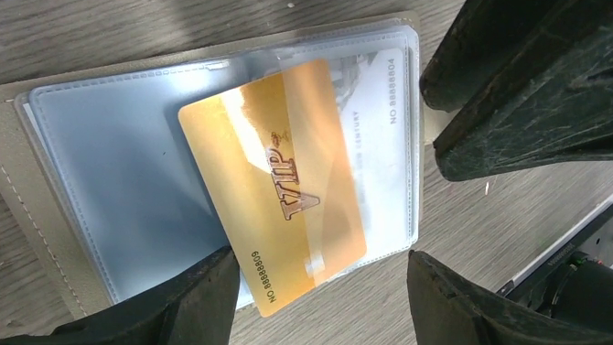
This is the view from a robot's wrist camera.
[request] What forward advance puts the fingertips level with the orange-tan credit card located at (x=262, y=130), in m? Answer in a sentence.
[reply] The gripper's remaining advance to be level with the orange-tan credit card located at (x=262, y=130) is 0.019 m.
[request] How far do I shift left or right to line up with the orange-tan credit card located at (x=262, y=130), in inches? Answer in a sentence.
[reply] For the fingers to line up with the orange-tan credit card located at (x=262, y=130), the hand should shift 0.7 in to the left.
